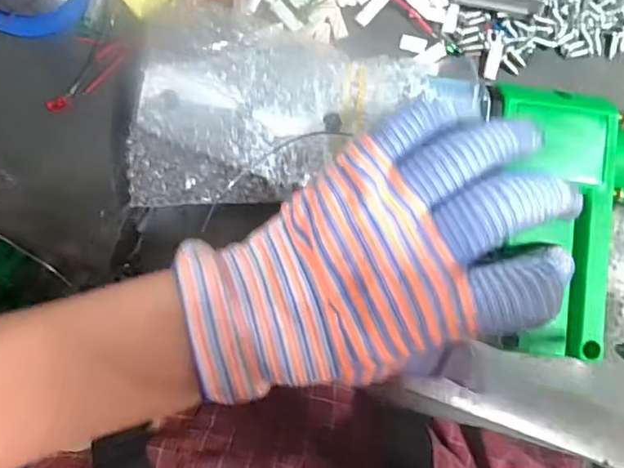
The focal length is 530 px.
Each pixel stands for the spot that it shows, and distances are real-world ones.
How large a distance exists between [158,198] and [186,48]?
0.07 meters

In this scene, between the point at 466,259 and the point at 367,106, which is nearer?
the point at 466,259

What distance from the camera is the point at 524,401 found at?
0.922 feet

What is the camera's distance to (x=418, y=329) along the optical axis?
0.20 meters

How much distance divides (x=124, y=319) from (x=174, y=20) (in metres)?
0.14

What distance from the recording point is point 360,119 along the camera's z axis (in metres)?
0.24

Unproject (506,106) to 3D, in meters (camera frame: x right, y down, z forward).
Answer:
(0.082, -0.055, 0.226)

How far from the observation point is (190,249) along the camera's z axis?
21.1cm

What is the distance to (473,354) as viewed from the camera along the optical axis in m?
0.24

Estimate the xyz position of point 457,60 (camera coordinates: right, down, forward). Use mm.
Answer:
(75, -90, 271)

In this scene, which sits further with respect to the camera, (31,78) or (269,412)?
(269,412)

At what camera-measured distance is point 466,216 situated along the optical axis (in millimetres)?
196

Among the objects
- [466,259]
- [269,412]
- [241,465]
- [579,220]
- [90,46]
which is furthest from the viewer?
[269,412]

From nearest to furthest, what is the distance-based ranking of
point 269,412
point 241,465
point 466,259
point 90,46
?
1. point 466,259
2. point 90,46
3. point 241,465
4. point 269,412

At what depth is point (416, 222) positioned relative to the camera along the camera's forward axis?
0.645ft

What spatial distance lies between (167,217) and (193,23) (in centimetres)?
9.6

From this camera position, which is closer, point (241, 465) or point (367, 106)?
point (367, 106)

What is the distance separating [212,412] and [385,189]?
0.22m

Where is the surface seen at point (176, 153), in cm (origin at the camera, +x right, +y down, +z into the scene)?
(-6.2, -3.7, 23.8)

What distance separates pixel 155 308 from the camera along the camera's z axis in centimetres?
21.2

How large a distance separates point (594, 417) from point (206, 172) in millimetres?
229

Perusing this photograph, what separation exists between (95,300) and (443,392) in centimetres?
17.4

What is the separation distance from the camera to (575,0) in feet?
0.90
